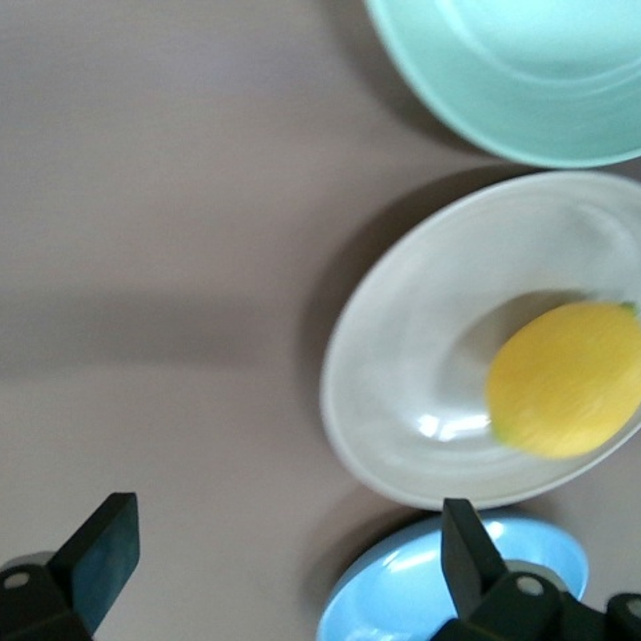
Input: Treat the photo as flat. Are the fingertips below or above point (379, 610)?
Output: Above
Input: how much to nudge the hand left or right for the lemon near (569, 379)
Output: Right 12.7 cm
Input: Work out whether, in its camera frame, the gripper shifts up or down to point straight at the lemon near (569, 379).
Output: Up
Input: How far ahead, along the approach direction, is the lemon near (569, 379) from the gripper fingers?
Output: Roughly 8.3 cm
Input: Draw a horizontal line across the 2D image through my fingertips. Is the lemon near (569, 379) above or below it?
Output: Above
